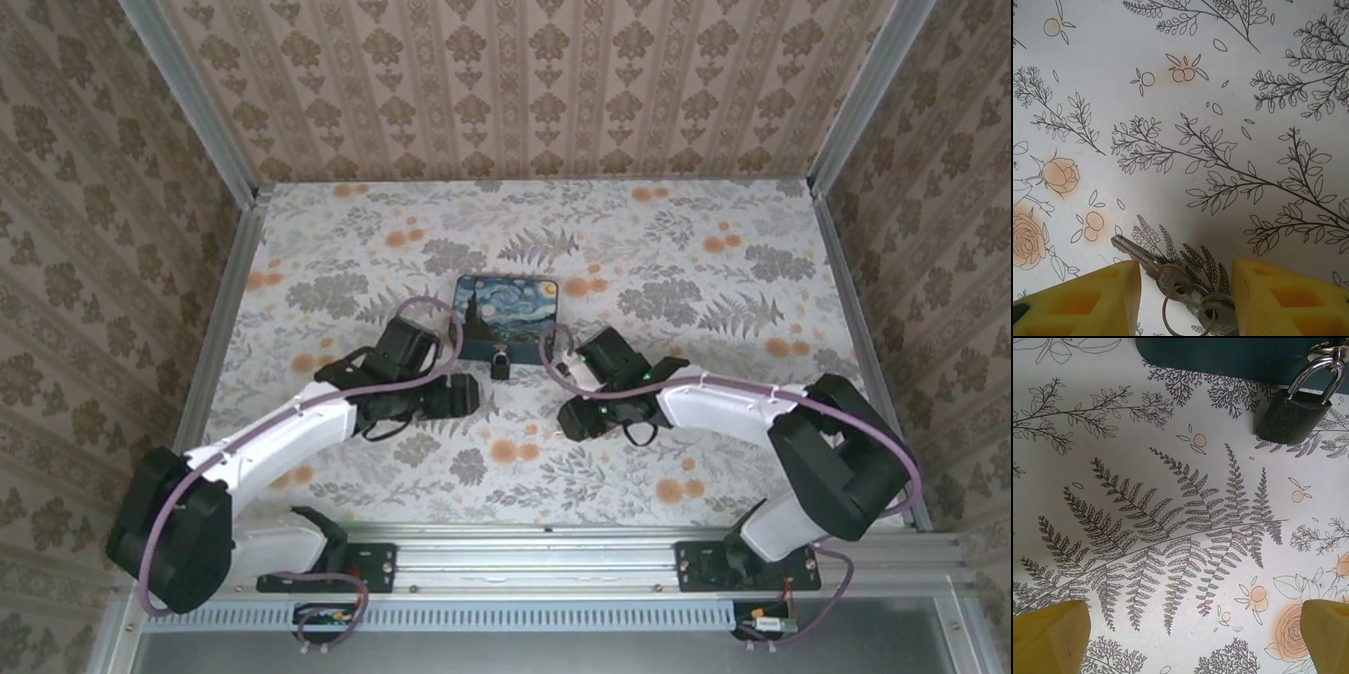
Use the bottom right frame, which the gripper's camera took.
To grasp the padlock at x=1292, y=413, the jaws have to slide right.
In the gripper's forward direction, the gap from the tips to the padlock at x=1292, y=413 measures 8.3 cm.
